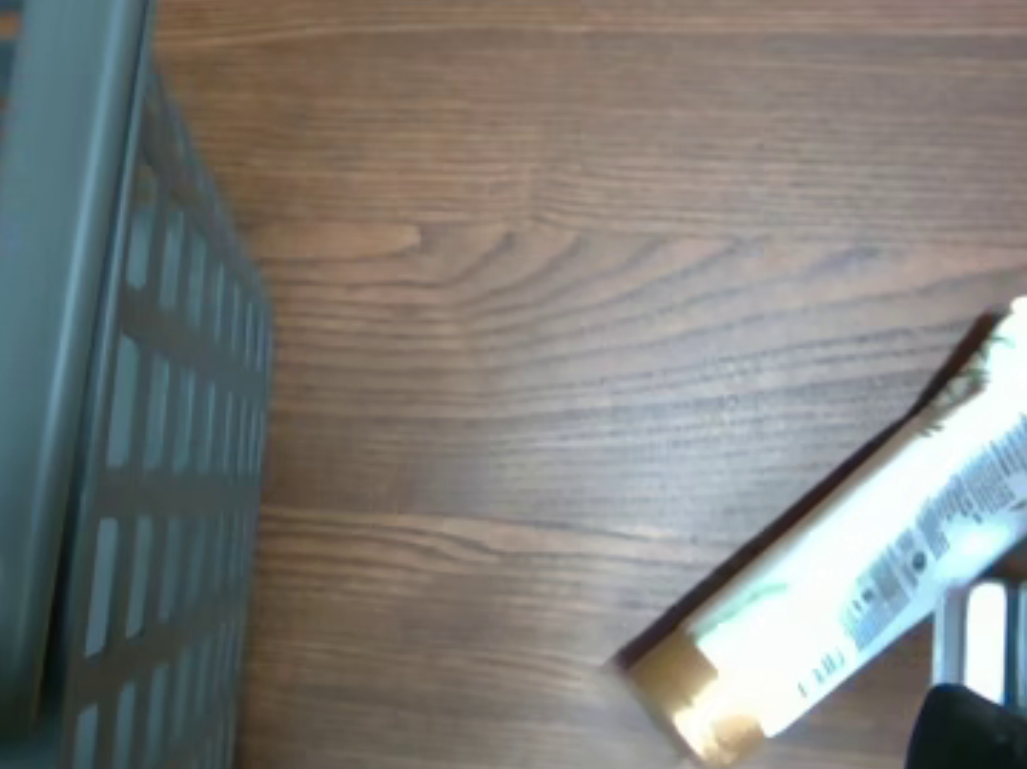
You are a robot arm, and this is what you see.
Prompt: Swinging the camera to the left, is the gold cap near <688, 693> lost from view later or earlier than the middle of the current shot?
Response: earlier

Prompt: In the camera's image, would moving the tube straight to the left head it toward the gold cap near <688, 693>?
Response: yes

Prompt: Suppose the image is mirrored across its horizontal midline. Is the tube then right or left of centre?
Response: right

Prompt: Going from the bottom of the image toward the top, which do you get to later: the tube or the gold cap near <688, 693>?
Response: the tube

